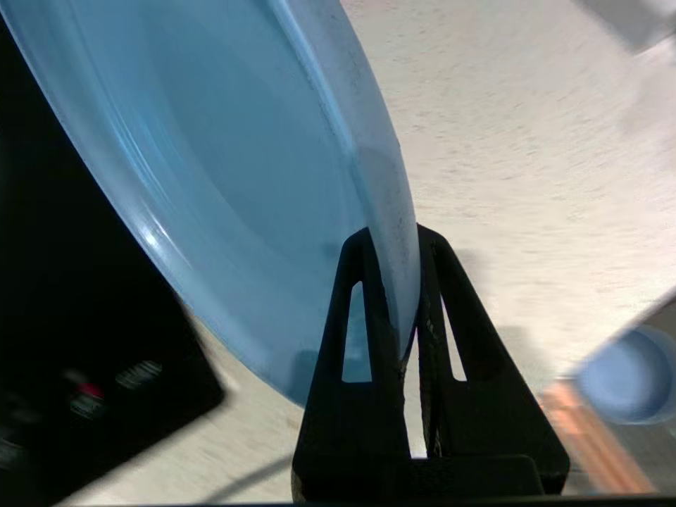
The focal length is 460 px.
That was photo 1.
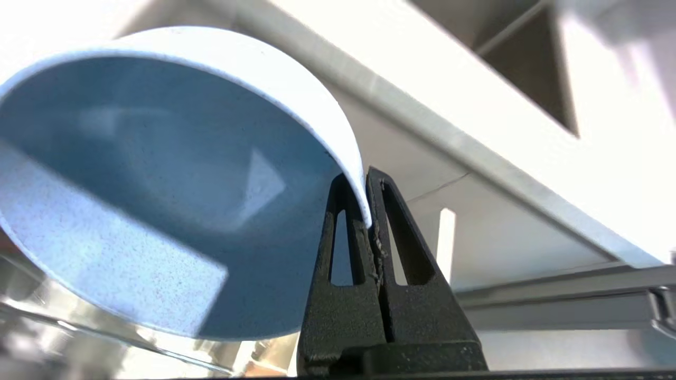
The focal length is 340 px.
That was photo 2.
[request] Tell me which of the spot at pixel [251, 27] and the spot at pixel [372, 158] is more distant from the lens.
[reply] the spot at pixel [372, 158]
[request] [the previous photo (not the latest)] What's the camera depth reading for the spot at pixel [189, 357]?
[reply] approx. 0.288 m
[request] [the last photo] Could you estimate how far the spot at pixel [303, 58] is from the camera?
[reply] approx. 0.330 m
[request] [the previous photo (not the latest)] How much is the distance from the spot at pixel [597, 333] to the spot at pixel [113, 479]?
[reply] approx. 0.301 m
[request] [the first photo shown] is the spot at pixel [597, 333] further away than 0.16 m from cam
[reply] yes
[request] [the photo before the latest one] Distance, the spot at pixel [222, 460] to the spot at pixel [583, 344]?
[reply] approx. 0.229 m
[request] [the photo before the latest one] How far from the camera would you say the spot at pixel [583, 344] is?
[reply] approx. 0.279 m
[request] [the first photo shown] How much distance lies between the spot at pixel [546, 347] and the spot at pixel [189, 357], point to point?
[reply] approx. 0.222 m
